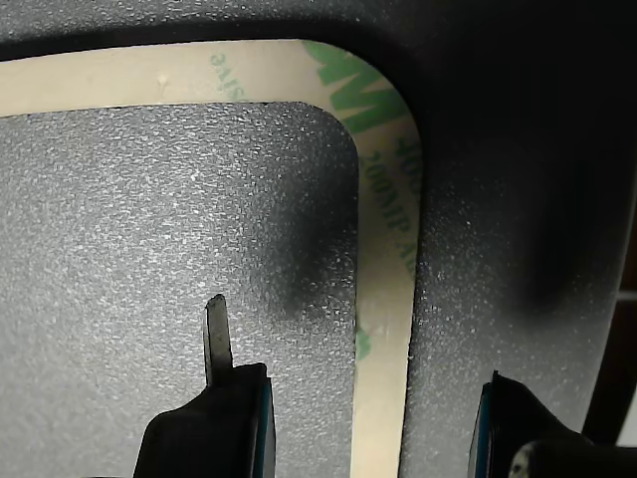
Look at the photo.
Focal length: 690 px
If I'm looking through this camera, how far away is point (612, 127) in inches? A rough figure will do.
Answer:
5 inches.
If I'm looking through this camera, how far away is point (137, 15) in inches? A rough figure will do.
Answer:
4 inches.
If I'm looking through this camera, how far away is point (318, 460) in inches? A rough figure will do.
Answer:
6 inches.
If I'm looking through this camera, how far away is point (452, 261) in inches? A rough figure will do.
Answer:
5 inches.
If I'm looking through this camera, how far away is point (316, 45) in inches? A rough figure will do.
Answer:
4 inches.
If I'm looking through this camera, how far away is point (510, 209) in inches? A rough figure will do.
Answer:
5 inches.
